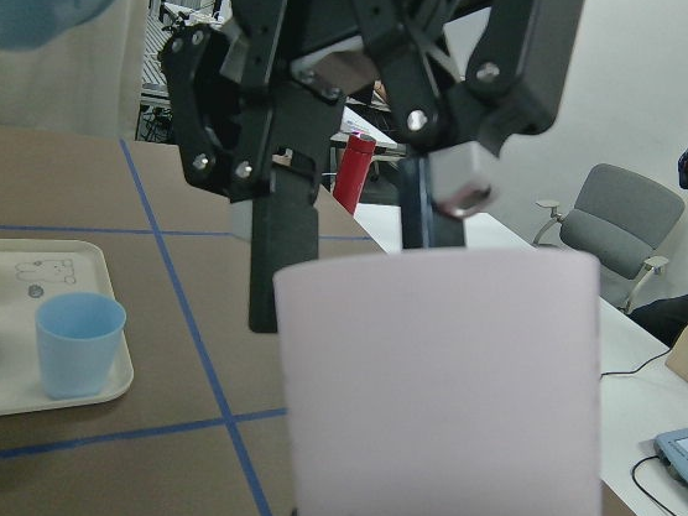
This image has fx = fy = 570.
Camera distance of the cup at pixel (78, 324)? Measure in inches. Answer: 22.2 inches.
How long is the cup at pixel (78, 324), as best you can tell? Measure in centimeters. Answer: 9.9 centimeters.
